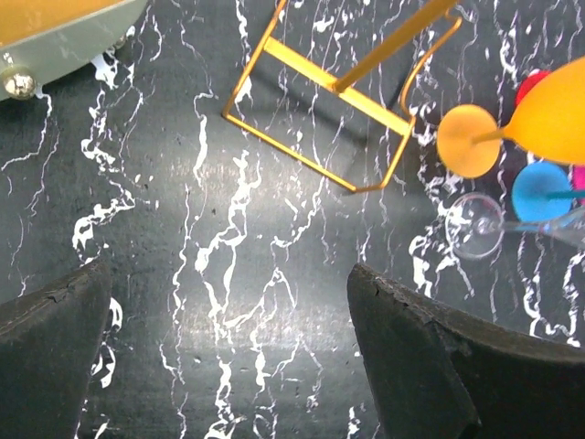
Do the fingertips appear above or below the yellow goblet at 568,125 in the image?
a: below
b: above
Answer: a
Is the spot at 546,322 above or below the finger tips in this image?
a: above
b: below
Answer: b
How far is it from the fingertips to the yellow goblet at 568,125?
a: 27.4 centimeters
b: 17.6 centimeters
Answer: a
